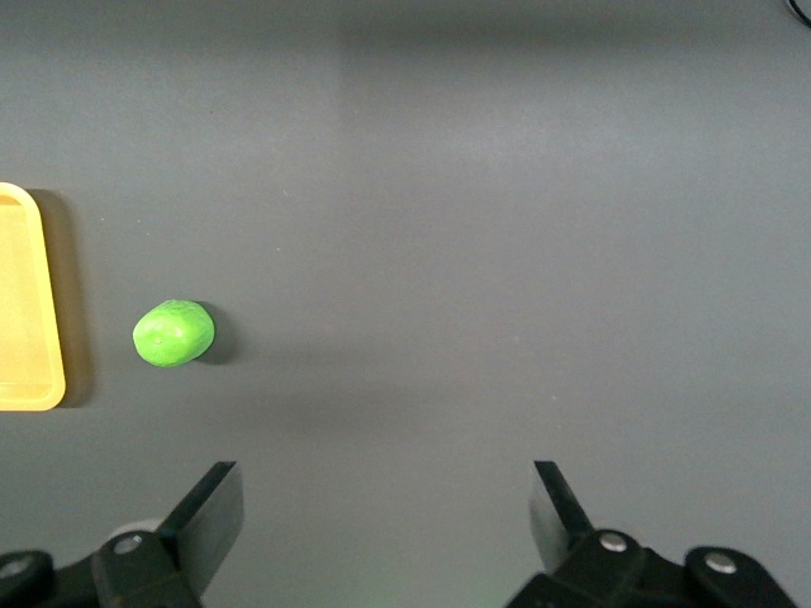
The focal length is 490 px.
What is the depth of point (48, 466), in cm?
62.8
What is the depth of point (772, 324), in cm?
56.0
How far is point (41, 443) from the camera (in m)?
0.622
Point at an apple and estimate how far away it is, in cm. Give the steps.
Location: (174, 333)
Edges: (159, 305), (187, 361)
Apparent size = sqrt((187 - 159)^2 + (361 - 305)^2) = 63 px
Physical size: about 6.7 cm
Depth = focal length * physical size / apparent size = 490 * 6.7 / 63 = 52.1 cm
